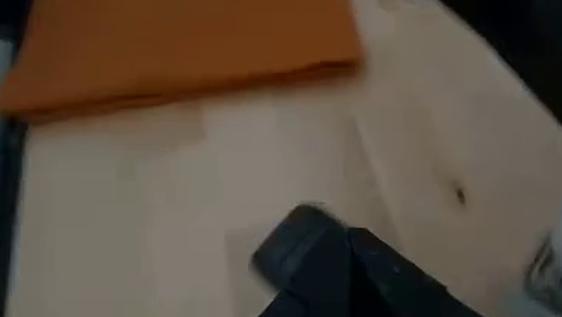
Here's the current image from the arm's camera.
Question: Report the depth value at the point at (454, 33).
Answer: Roughly 306 mm

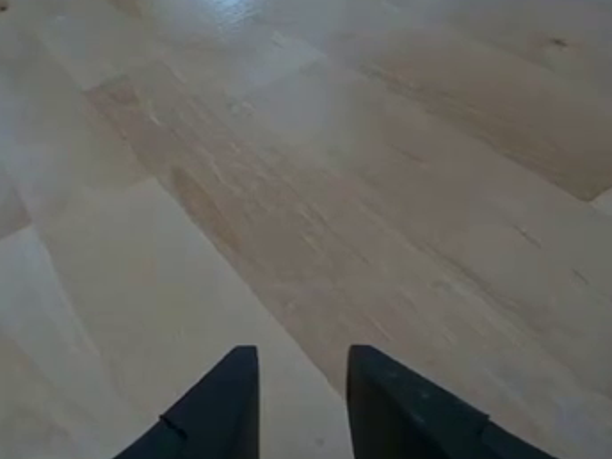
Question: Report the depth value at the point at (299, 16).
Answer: Roughly 264 mm

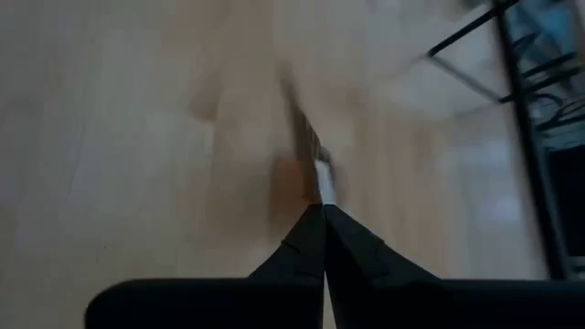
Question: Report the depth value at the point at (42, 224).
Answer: Roughly 140 mm

